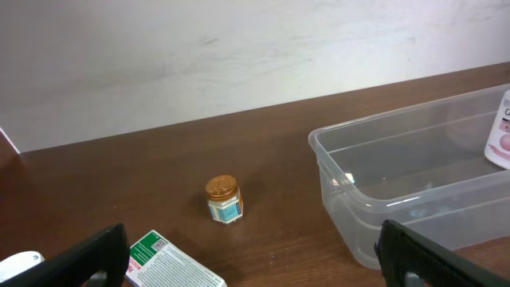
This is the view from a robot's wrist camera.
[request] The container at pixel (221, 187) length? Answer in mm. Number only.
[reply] 61
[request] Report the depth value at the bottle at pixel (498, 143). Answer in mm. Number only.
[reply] 319
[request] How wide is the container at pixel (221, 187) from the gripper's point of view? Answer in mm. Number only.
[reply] 40
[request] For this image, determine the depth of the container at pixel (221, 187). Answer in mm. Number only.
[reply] 315
